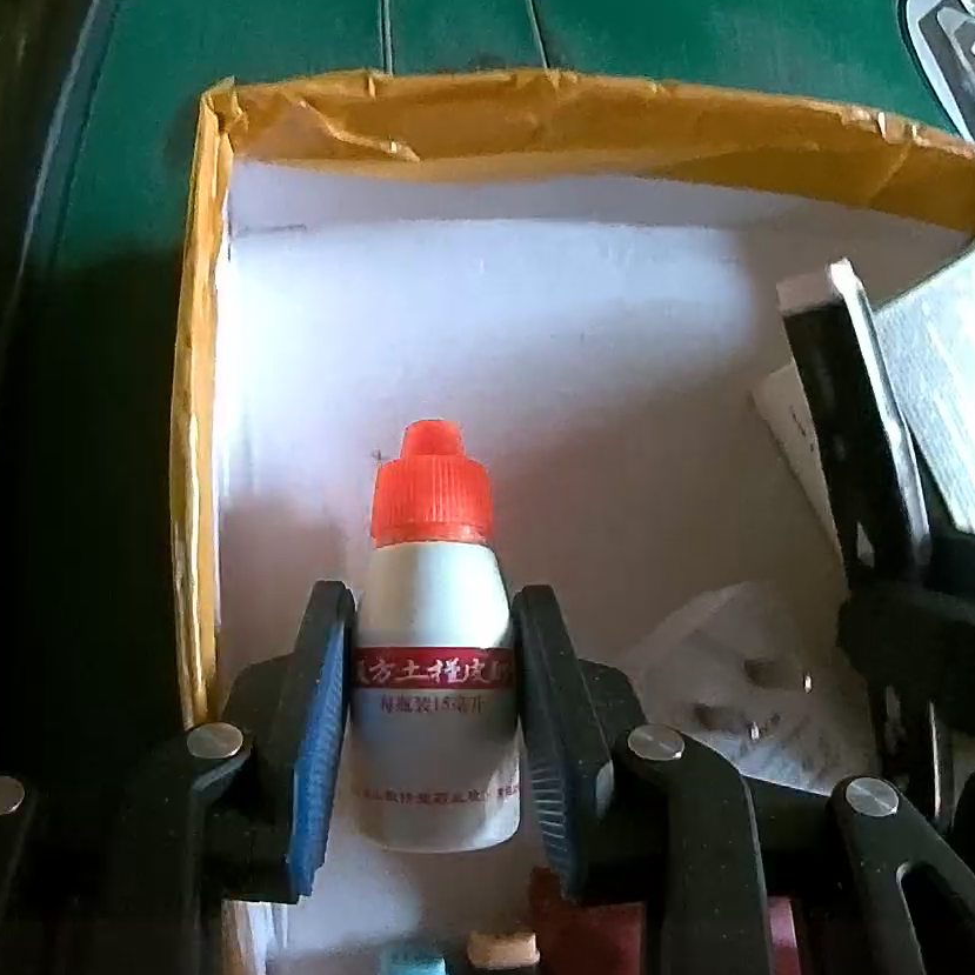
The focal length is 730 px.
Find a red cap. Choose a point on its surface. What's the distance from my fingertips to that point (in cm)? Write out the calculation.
Where the fingertips would meet: at (428, 626), depth ≈ 13.1 cm
Red cap: at (427, 493), depth ≈ 11.3 cm
Ahead = object depth - fingertip depth = 11.3 - 13.1 = -1.8 cm
Right of the fingertips ≈ 0.0 cm
Down from the fingertips ≈ -2.6 cm
Distance = √(ahead² + right² + down²) = √((-1.8)² + 0.0² + (-2.6)²) = 3.2 cm
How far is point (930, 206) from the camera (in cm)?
15.0
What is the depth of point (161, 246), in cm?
15.2
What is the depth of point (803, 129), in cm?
13.2
